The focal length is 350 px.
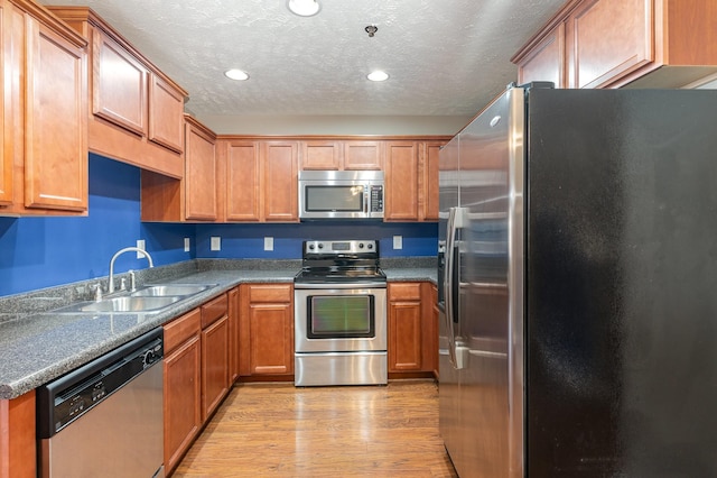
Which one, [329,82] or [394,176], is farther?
[394,176]

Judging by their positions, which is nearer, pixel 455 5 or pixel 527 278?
pixel 527 278

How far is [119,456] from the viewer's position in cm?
140

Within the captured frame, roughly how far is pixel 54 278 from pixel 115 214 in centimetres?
64

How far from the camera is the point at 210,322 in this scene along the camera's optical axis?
7.70 ft

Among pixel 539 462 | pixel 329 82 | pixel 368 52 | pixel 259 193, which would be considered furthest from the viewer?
pixel 259 193

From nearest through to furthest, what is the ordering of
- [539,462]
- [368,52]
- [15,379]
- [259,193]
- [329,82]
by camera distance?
[15,379] < [539,462] < [368,52] < [329,82] < [259,193]

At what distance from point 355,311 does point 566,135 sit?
220 centimetres

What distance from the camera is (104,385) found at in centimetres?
131

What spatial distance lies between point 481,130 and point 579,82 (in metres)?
0.56

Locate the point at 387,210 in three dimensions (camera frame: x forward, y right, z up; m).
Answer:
(3.35, 0.27, 0.27)

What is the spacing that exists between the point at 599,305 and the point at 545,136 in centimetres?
59

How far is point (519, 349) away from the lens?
1.17 m

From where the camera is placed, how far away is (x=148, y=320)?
1.60m

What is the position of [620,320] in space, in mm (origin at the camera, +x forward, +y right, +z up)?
(1153, 862, -268)

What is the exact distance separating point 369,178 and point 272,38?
147 centimetres

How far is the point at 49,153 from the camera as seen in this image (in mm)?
1371

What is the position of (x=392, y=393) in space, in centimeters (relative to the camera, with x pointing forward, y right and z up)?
(289, 28, -127)

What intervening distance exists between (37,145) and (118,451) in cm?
122

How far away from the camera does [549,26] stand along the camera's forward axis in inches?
69.0

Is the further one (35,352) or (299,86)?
(299,86)

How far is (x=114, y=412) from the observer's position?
1.38 metres

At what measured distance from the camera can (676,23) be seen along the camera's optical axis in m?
1.18
